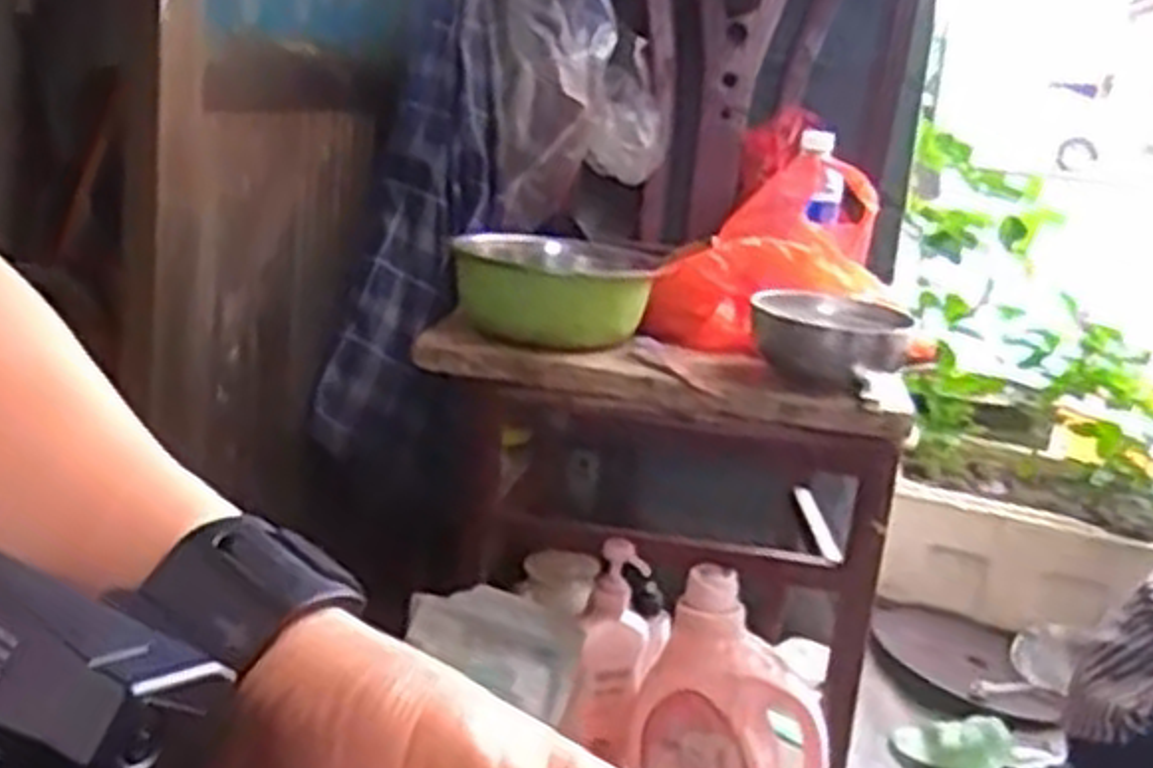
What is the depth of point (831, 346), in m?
1.103
